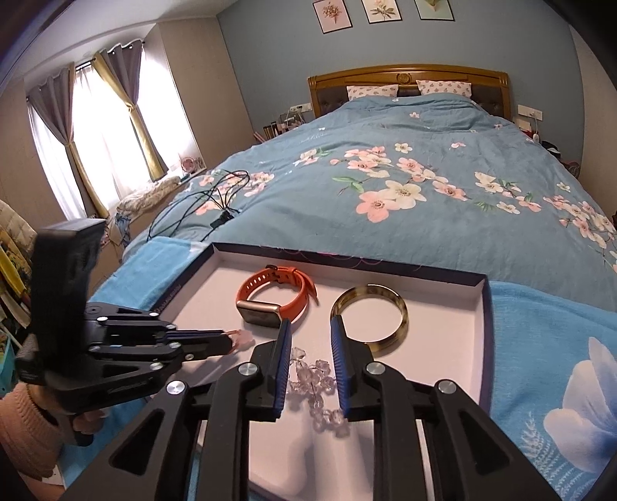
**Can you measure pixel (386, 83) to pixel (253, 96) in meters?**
~1.54 meters

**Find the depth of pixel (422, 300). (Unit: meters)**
~0.18 meters

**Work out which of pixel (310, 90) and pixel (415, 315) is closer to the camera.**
pixel (415, 315)

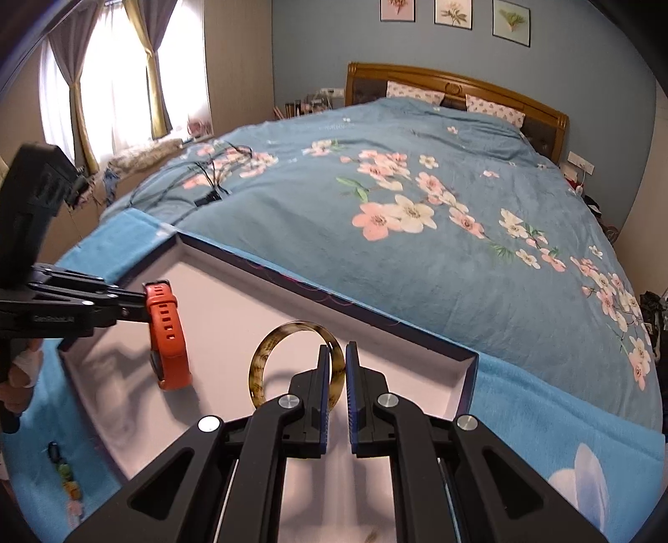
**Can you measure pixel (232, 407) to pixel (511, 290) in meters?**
~0.38 meters

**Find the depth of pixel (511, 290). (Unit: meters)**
~0.32 meters

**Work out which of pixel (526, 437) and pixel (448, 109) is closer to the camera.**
pixel (526, 437)

